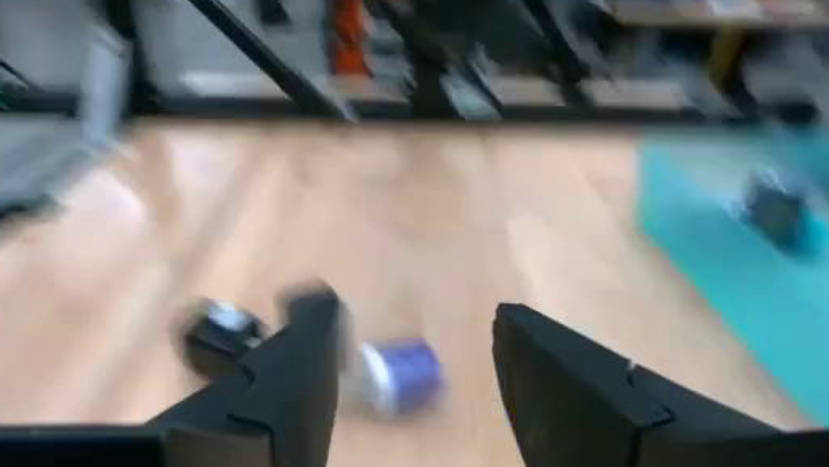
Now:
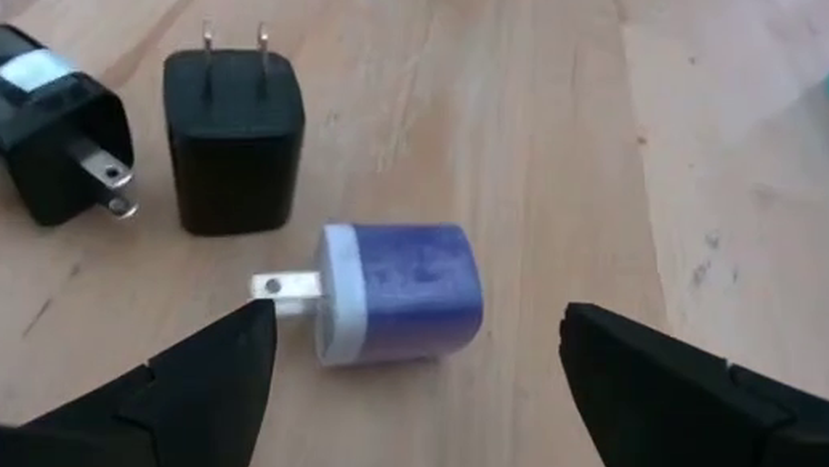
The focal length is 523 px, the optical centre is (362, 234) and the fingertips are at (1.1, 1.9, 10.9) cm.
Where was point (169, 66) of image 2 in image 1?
[279, 296]
